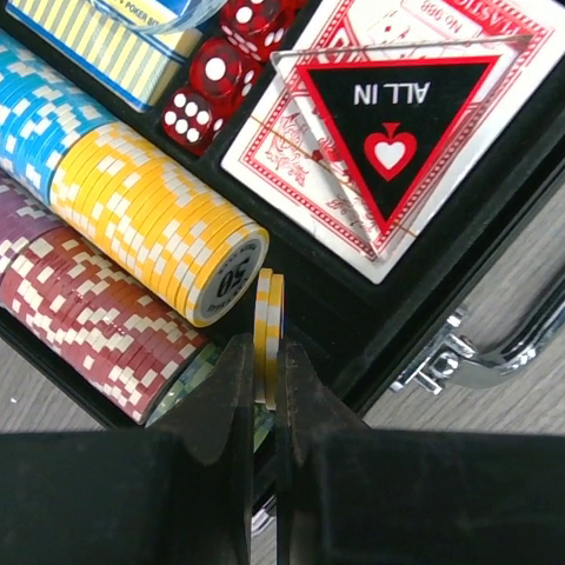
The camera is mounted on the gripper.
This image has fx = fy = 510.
To center the gripper on the red die at (x=225, y=71), go left or right? -> left
How much farther forward along the gripper's axis is the dice at (x=245, y=26) than the fingertips? (in cm) -> 7.7 cm
what's the forward distance to the red die at (x=225, y=71) from the fingertips along the gripper's pointing direction
(in cm) -> 7.1 cm
How far sideways must you move the gripper to be aligned with the dice at (x=245, y=26)? (in cm) -> left by 0.5 cm
